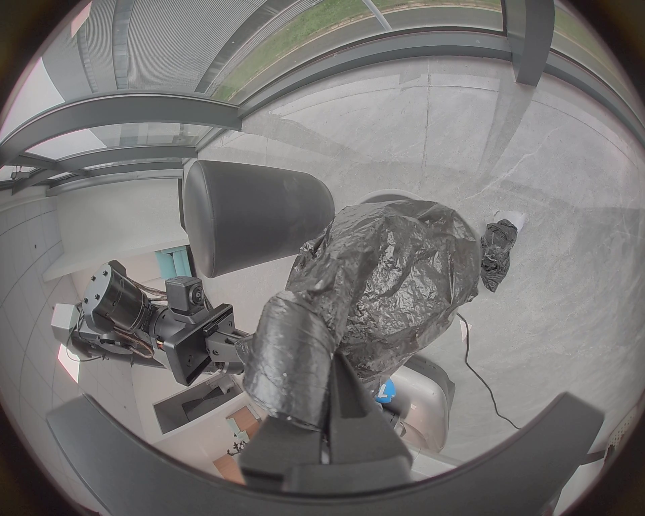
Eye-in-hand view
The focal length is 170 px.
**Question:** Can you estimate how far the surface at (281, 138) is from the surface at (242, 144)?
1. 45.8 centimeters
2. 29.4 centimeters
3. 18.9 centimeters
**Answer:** 1

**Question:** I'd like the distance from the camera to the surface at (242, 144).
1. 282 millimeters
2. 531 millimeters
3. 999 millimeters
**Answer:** 3

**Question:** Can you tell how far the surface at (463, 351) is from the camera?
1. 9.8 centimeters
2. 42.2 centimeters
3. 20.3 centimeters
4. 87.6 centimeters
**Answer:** 2

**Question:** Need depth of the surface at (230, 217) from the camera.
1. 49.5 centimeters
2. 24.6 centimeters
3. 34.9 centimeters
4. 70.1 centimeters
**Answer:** 3

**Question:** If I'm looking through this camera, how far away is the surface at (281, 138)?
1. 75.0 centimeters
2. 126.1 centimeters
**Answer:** 1

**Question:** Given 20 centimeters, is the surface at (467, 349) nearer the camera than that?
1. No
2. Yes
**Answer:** 1

